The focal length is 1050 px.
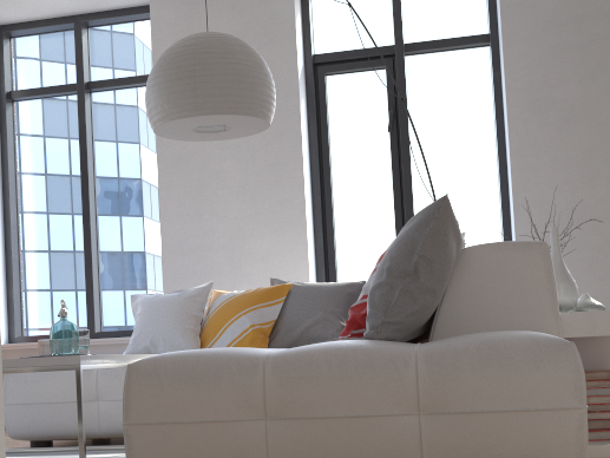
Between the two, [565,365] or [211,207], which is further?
[211,207]

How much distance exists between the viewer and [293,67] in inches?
278

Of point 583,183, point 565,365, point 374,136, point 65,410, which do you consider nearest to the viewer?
point 565,365

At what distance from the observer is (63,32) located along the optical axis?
7838mm

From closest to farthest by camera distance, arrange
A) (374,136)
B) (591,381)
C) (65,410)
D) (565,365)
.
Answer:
(565,365), (591,381), (65,410), (374,136)

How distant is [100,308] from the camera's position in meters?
7.56

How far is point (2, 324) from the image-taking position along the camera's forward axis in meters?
7.43

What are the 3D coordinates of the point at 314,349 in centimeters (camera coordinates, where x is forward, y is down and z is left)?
(290, 34, -3)

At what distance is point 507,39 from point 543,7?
11.2 inches

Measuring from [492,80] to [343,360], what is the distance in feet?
15.7

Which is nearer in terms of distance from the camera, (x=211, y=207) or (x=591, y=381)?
(x=591, y=381)

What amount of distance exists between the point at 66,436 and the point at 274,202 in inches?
95.3

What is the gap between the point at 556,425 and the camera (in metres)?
2.73

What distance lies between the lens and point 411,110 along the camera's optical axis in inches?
291

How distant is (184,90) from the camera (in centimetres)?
454

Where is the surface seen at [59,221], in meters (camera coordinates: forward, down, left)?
(7.68, -0.06, 1.82)

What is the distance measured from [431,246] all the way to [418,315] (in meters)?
0.22

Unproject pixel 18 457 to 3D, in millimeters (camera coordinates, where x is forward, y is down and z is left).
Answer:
(4544, 1023, 1284)

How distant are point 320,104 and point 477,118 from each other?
3.50 feet

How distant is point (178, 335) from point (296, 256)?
4.69 feet

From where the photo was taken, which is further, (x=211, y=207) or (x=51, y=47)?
(x=51, y=47)

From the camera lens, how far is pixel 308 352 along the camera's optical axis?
2.89 m

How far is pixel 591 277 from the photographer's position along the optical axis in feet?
21.8
